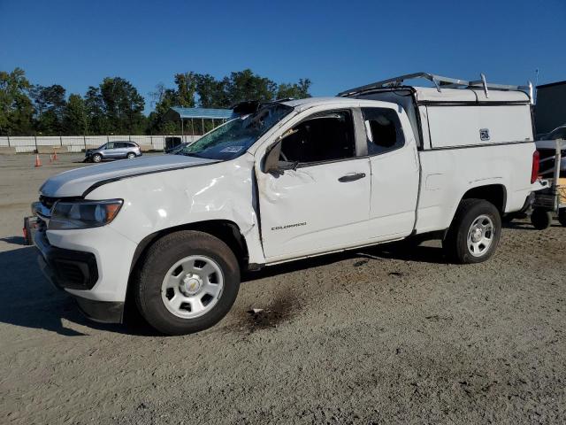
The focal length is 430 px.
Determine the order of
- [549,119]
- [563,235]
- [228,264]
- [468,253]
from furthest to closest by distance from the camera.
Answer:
[549,119] → [563,235] → [468,253] → [228,264]

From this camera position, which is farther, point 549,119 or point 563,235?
point 549,119

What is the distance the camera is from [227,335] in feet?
12.0

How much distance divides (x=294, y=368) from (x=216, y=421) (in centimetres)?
74

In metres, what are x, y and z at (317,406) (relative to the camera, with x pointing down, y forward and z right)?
(1.20, 2.66, 0.21)

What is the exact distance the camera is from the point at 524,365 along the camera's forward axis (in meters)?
3.10

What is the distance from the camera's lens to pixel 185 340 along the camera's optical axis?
141 inches

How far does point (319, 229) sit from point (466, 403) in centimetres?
197

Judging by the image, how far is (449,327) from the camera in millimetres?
3717

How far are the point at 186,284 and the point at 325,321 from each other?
1.27 meters

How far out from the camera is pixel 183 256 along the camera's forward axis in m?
3.47

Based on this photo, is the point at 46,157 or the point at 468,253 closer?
the point at 468,253

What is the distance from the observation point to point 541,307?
4125 millimetres

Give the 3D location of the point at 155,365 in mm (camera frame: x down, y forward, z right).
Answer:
(1128, 3189, -945)

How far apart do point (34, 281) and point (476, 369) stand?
184 inches

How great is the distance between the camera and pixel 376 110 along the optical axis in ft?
15.2

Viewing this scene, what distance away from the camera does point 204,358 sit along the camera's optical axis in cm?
327

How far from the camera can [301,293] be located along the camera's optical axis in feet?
15.0

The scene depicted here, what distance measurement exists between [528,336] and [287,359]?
1993 millimetres

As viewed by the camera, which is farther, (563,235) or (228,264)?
(563,235)

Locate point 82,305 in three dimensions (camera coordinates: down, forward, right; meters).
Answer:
(0.71, 3.33, -1.55)

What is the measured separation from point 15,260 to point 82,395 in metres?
3.72

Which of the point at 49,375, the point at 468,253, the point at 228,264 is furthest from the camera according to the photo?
the point at 468,253
